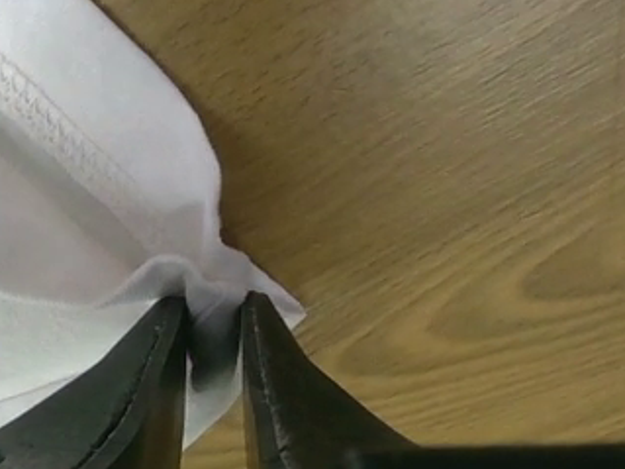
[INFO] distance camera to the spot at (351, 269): 0.158 metres
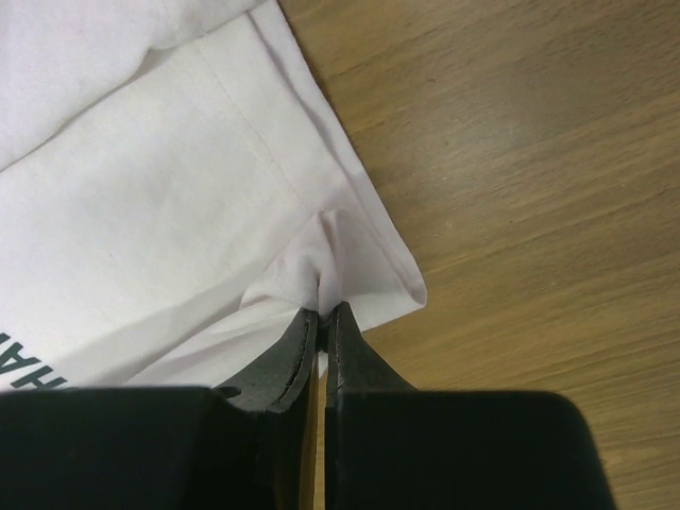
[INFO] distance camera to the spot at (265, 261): 0.175 metres
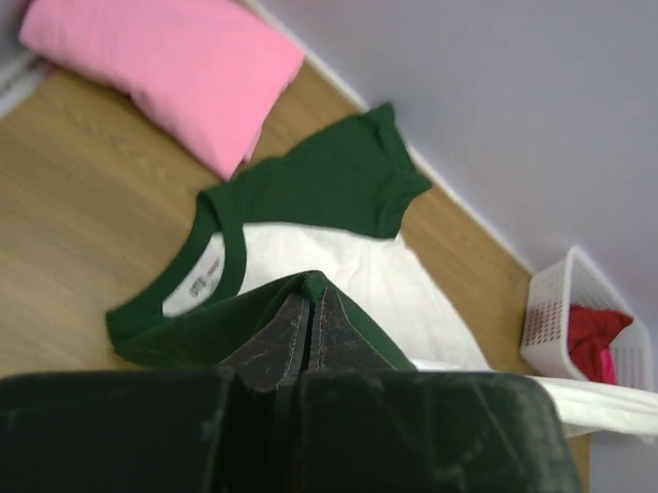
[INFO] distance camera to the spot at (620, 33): 0.484 metres
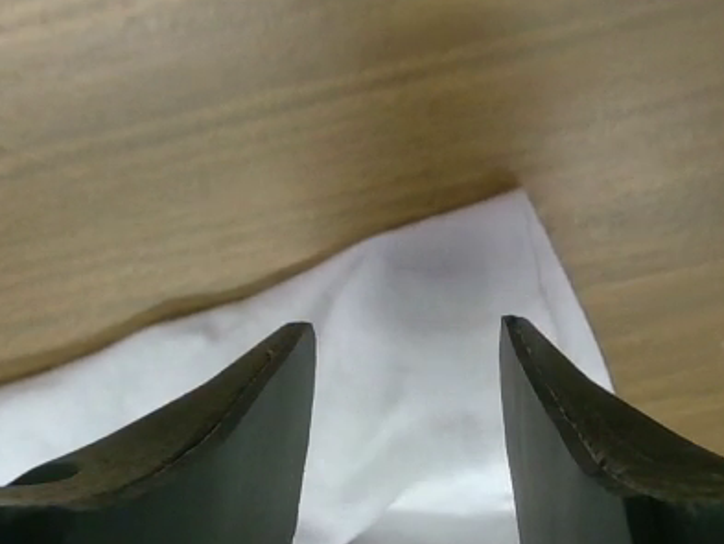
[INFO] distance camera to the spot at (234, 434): 0.094 metres
